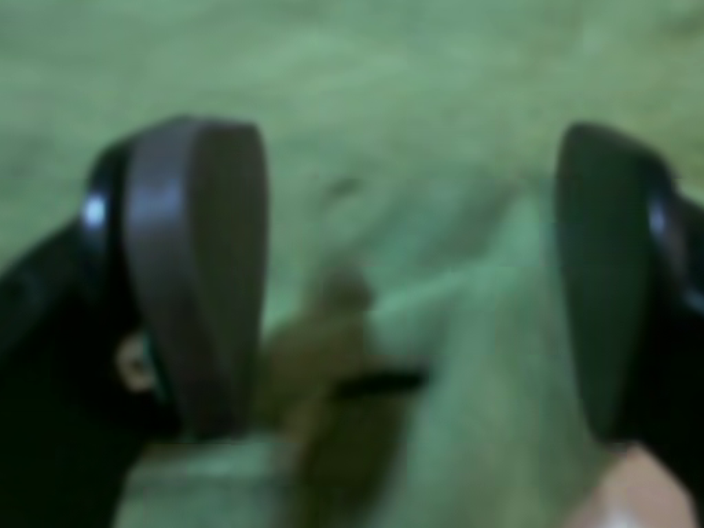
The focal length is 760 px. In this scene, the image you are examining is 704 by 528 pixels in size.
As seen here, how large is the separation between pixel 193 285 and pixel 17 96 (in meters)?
0.095

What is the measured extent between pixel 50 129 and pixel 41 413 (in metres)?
0.094

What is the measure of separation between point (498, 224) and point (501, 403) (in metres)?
0.031

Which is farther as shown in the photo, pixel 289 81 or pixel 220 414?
pixel 289 81

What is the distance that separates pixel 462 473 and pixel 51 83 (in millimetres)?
110

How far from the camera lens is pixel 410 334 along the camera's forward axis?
0.132 m

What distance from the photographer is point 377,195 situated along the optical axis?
0.140 metres

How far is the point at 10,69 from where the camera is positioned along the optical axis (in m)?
0.156

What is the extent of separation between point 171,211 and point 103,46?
0.287ft

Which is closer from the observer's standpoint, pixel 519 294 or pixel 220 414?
pixel 220 414

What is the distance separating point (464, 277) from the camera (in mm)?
132

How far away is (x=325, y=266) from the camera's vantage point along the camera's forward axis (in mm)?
134

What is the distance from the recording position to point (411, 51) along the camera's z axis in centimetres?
14.7

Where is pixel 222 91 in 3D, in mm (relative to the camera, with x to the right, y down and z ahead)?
(-25, -34, 151)

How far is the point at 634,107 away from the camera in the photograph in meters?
0.141

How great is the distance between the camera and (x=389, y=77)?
0.483ft

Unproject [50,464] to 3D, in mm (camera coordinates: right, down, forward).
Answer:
(-30, 20, 78)

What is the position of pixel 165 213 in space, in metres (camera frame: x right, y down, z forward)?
(-0.019, -0.005, 0.081)

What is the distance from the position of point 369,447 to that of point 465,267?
3.6cm

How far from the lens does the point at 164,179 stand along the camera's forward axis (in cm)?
8.2
